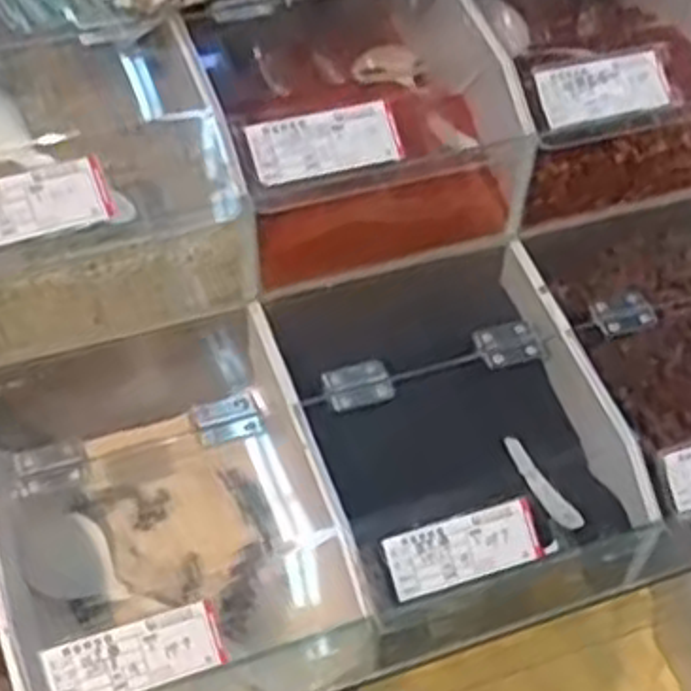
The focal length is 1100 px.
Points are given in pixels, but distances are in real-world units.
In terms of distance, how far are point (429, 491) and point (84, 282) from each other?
27.5 cm

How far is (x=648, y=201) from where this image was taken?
843 mm

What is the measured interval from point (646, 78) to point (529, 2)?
0.681ft

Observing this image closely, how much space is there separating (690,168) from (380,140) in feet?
0.87

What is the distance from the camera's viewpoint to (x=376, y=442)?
0.79 m

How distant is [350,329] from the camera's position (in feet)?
2.90

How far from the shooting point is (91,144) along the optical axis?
0.77m

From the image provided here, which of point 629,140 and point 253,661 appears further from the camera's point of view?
point 629,140

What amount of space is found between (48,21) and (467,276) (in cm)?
33.6

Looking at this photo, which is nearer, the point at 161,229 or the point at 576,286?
the point at 161,229

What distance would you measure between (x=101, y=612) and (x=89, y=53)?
373mm

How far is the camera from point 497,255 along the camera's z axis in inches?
32.61

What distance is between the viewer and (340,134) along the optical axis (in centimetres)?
70.7

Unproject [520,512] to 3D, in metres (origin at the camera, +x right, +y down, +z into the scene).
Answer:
(0.110, 0.105, 0.678)

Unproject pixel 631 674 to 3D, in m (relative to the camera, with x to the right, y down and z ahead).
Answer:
(0.254, 0.293, 0.939)

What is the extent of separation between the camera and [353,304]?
0.88m

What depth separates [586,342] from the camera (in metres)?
0.78

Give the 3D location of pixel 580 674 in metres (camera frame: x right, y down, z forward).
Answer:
(0.218, 0.305, 0.983)

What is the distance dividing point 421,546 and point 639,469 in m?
0.16

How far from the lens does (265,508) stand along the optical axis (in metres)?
0.79
